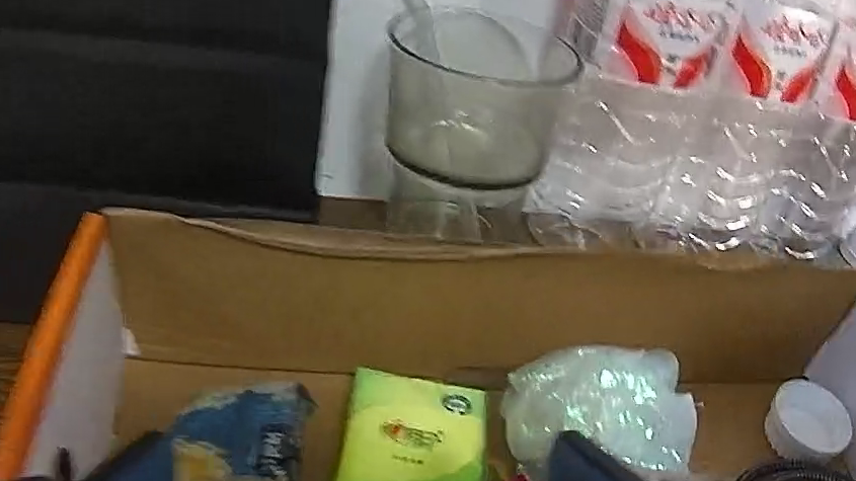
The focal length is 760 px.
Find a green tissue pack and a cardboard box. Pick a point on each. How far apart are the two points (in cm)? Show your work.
Green tissue pack: pixel (409, 460), depth ≈ 24.4 cm
Cardboard box: pixel (469, 291), depth ≈ 26.8 cm
Offset in the image plane ≈ 5.9 cm
Depth offset = 26.8 - 24.4 = 2.4 cm
Total distance = √(offset in the image plane² + depth offset²) = √(5.9² + 2.4²) = 6.4 cm
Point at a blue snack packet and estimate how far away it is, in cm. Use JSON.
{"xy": [235, 452], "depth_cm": 23.5}
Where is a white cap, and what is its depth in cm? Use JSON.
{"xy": [809, 422], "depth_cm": 28.0}
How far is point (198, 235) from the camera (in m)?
0.253
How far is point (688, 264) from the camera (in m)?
0.271
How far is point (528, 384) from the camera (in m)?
0.244
